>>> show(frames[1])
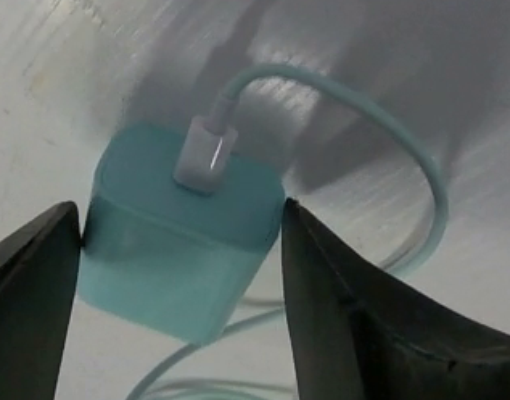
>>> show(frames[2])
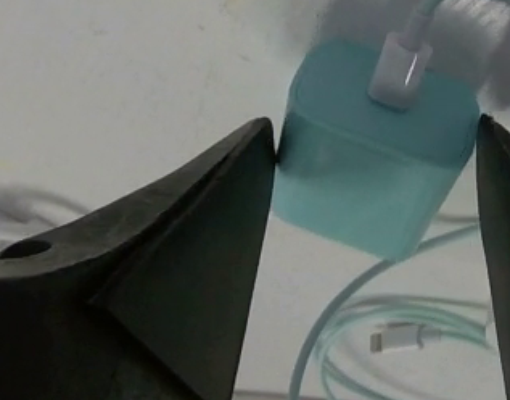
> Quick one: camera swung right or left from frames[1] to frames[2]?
Left
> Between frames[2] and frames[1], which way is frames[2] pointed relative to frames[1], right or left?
Left
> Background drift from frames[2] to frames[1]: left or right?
Left
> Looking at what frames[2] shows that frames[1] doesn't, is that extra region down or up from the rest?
Down
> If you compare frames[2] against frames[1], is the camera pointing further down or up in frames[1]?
Up
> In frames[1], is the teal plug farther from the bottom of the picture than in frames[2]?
No
